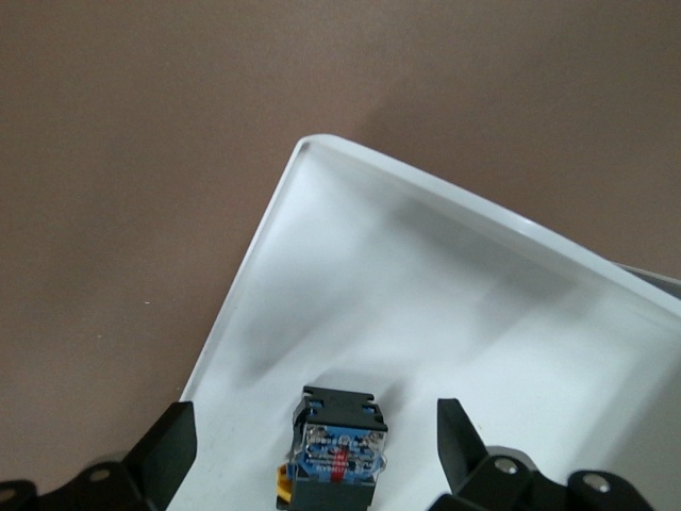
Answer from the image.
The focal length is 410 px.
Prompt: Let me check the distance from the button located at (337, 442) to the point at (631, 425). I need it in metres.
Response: About 0.148 metres, straight-line.

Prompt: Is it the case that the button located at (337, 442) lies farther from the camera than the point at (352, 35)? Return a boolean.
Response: False

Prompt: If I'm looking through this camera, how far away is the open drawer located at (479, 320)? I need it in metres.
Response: Roughly 0.191 metres from the viewpoint.

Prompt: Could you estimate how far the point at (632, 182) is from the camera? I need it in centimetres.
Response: 27.2 centimetres.

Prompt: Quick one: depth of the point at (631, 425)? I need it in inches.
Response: The depth is 7.8 inches.

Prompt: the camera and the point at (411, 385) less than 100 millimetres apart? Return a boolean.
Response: False

